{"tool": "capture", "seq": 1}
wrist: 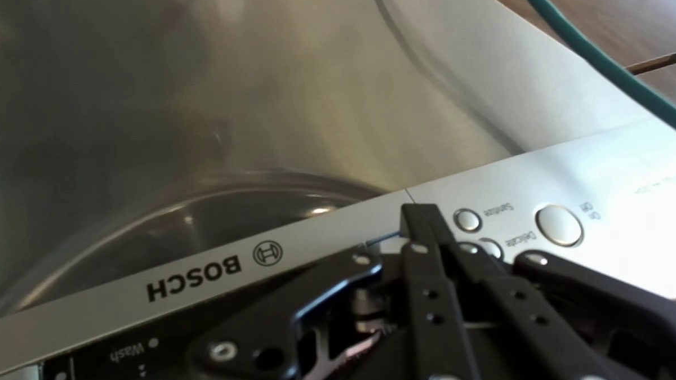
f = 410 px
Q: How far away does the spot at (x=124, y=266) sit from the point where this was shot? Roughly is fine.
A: It's roughly 17 cm from the lens.
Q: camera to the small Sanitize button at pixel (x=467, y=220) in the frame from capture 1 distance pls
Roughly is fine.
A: The depth is 18 cm.
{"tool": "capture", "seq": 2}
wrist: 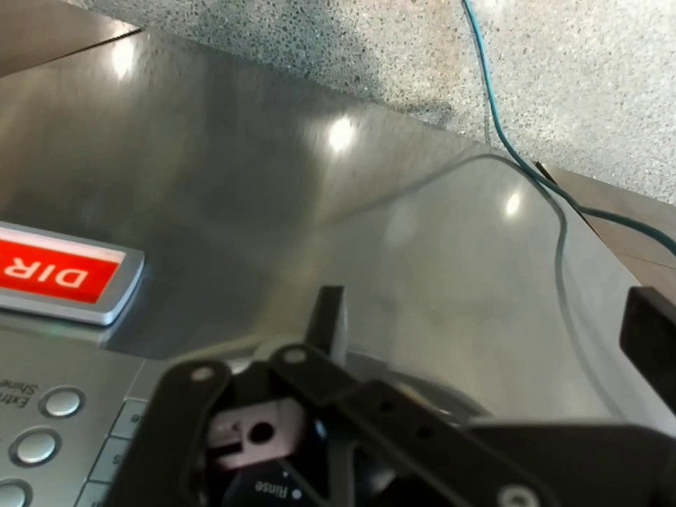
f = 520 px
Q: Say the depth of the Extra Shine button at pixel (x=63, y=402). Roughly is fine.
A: Maybe 18 cm.
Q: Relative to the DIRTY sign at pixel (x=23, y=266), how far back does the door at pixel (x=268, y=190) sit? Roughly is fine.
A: The door at pixel (x=268, y=190) sits 16 cm further back.
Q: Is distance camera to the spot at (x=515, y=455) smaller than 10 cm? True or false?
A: True.
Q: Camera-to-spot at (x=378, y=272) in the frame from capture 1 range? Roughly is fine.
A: About 12 cm.
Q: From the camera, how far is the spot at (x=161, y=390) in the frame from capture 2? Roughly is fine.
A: The camera is 11 cm from the spot at (x=161, y=390) in the frame from capture 2.
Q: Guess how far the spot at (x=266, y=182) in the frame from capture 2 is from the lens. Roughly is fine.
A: Looks like 41 cm.
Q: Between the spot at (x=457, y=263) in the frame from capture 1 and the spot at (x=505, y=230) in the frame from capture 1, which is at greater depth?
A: The spot at (x=505, y=230) in the frame from capture 1 lies farther out.
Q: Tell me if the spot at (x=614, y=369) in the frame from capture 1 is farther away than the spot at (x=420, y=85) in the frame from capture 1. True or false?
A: False.
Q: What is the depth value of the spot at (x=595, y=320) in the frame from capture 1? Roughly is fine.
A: 11 cm.
